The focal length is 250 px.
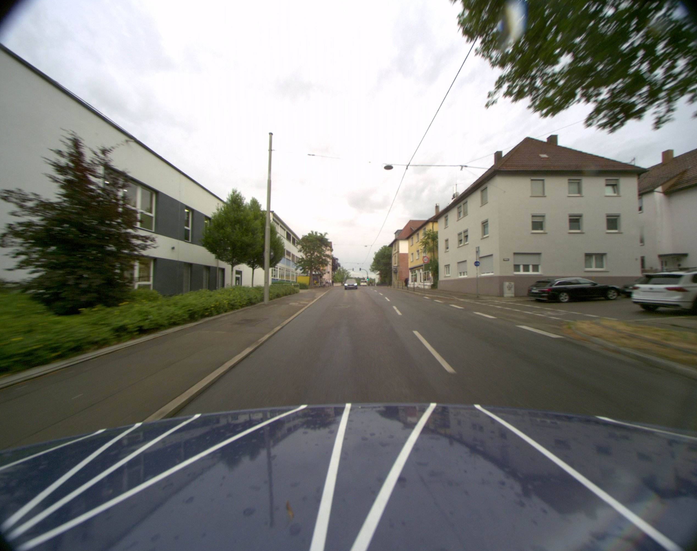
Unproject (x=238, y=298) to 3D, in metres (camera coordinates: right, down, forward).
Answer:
(-5.04, 1.06, 11.52)

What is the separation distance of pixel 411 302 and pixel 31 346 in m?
14.5

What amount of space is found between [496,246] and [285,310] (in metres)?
16.7

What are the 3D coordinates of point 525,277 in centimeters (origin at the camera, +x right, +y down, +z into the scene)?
(1315, 15, 1862)

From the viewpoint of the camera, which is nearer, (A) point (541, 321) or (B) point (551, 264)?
(A) point (541, 321)

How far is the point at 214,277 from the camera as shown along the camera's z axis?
71.7 ft

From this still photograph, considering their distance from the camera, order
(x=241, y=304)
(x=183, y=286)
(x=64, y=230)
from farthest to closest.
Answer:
(x=183, y=286) > (x=241, y=304) > (x=64, y=230)

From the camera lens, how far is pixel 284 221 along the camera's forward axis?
39569mm

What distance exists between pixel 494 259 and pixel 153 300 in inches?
853

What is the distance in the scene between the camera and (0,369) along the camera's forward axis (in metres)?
3.65

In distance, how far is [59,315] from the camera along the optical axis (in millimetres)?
6848

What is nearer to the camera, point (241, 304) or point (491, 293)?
point (241, 304)

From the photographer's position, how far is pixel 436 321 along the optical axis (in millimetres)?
8975

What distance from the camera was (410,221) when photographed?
62.0 m

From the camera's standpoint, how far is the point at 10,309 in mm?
5420

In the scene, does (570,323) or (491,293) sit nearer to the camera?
(570,323)

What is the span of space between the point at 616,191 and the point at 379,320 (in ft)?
76.0

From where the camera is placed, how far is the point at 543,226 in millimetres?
19658

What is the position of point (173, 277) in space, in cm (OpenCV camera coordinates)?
(-1175, 17, 1688)

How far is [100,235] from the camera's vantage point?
27.4ft

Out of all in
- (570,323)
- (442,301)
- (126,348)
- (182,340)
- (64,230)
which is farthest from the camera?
(442,301)

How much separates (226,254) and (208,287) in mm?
6544

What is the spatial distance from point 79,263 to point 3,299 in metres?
2.27
